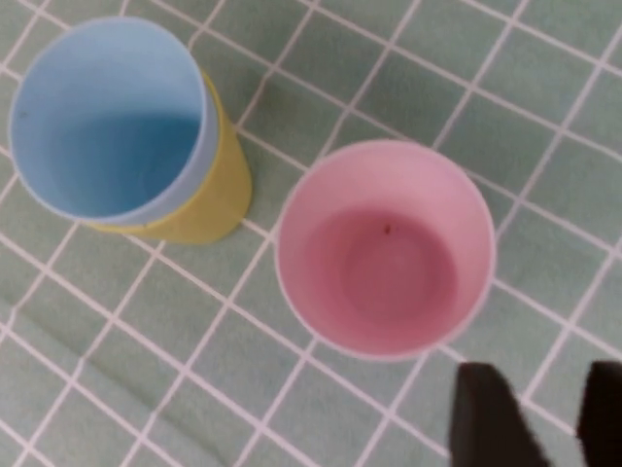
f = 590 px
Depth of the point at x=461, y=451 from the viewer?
The depth is 8.2cm.

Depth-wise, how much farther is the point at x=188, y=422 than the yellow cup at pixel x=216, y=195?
Close to 5.1cm.

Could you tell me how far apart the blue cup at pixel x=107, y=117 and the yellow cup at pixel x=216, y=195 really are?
I'd say 7.0cm.

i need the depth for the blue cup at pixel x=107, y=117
That's 27.1cm.

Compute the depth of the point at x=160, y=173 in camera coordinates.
30.3cm or so.

